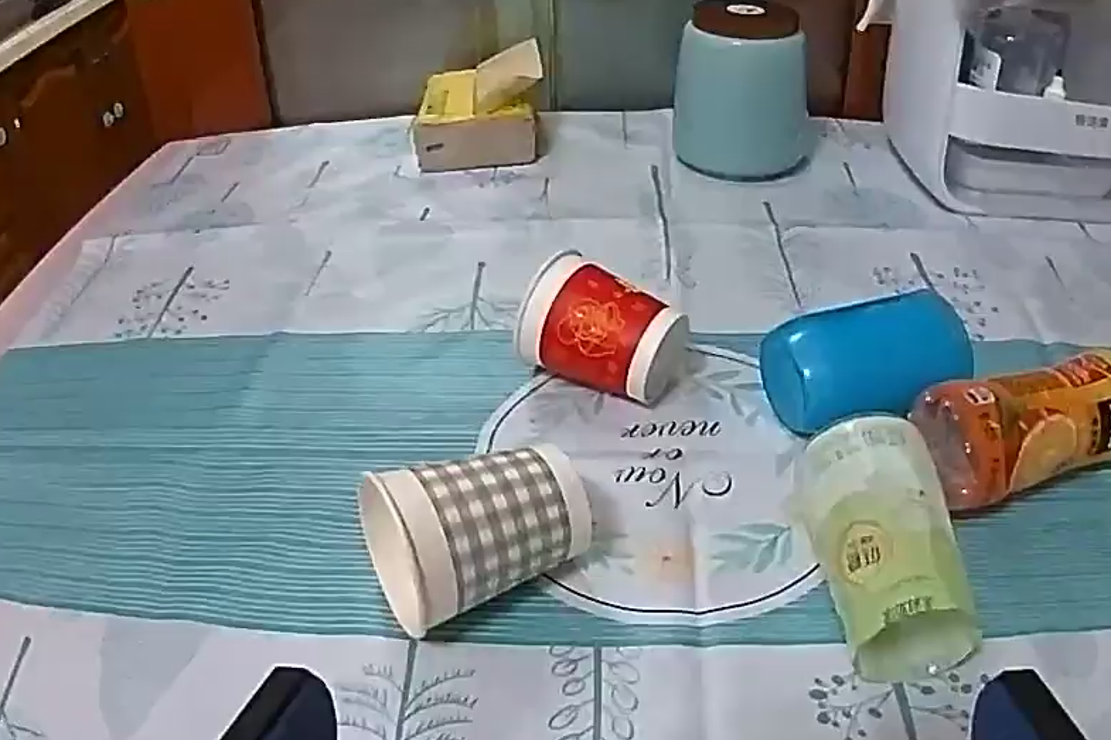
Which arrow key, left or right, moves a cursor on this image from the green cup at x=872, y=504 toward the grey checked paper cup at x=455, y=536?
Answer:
left
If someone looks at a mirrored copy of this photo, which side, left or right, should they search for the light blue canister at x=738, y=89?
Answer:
left
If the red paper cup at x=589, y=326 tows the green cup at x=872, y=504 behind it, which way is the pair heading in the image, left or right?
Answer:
left
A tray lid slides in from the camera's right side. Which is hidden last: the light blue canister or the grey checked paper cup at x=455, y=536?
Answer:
the grey checked paper cup
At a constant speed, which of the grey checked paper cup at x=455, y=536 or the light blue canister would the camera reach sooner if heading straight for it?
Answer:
the grey checked paper cup
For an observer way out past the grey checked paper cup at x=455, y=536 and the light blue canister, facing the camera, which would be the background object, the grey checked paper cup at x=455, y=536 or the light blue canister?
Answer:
the grey checked paper cup
